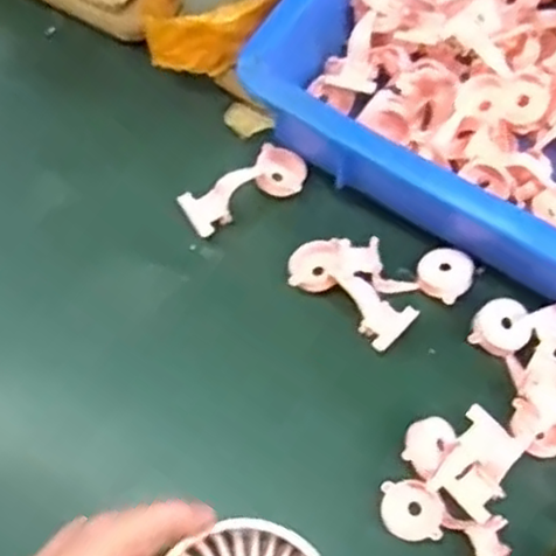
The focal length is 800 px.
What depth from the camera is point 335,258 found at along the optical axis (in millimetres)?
443

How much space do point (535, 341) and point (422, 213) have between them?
9.5 centimetres

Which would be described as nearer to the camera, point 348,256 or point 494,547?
point 494,547

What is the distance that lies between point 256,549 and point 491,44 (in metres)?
0.307

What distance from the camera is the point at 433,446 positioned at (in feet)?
1.277

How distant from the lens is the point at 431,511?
1.272 ft

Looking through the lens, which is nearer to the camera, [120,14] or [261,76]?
[261,76]

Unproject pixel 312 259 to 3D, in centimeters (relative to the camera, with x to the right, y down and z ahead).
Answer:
(2.0, -1.0, 45.1)

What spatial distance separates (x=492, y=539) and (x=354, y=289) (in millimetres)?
144

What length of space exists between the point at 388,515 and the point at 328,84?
0.244m

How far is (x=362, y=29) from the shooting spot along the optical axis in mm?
461

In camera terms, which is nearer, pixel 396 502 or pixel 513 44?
pixel 396 502

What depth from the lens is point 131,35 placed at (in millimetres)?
516

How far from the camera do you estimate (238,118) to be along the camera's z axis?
1.636 ft

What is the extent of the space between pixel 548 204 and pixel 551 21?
126 millimetres

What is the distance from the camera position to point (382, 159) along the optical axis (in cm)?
40.9

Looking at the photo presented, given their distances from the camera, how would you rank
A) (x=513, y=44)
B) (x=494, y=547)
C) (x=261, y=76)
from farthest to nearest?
1. (x=513, y=44)
2. (x=261, y=76)
3. (x=494, y=547)

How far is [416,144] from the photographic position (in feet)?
1.469

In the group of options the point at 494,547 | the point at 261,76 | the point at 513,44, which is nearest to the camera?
the point at 494,547

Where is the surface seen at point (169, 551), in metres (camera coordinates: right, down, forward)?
(-0.050, 0.127, 0.365)

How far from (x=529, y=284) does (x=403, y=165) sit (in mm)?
105

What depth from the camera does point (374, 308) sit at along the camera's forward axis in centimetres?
42.9

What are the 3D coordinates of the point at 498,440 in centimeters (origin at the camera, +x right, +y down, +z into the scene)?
(11.0, 8.1, 39.1)
